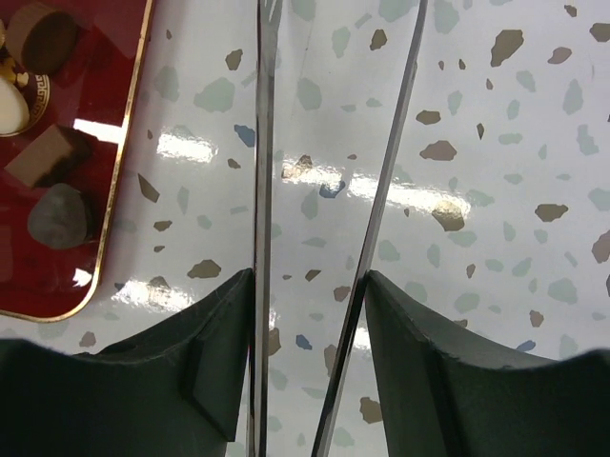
distance the spot at pixel x=68, y=219 and the spot at pixel x=318, y=57
Measure in cm. Roughly is fine.

Just about 16 centimetres.

How much more distant from the viewpoint is the spot at pixel x=296, y=401 than the spot at pixel x=68, y=219, in cm? Roughly is fine.

By about 4 centimetres.

Checking: how far is the spot at pixel x=318, y=57 from my camera right now, in cm? Roughly is fine.

Looks like 21 centimetres.

